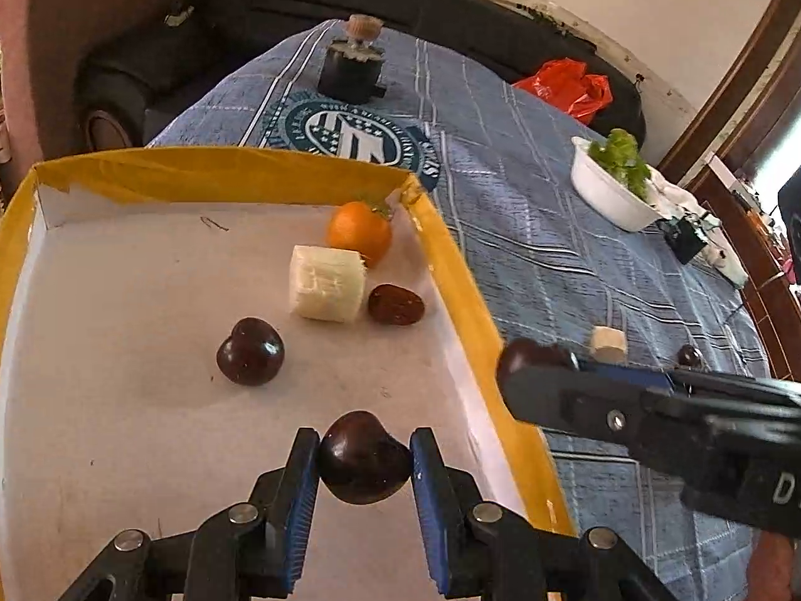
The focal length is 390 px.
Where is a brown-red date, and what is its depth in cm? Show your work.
Position in the image: (396, 305)
Edges: (394, 325), (397, 285)
Apparent size = sqrt((397 - 394)**2 + (325 - 285)**2) = 40 px
Actual size ~ 2.1 cm
Distance = focal length * actual size / apparent size = 390 * 2.1 / 40 = 20.5 cm
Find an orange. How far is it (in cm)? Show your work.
Position in the image: (360, 230)
Edges: (332, 216), (390, 247)
Apparent size = sqrt((390 - 332)**2 + (247 - 216)**2) = 66 px
Actual size ~ 3.6 cm
Distance = focal length * actual size / apparent size = 390 * 3.6 / 66 = 21.3 cm
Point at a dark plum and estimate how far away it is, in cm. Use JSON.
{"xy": [363, 457], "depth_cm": 11.0}
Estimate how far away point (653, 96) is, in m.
1.114
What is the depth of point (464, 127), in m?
0.371
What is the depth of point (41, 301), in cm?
14.1
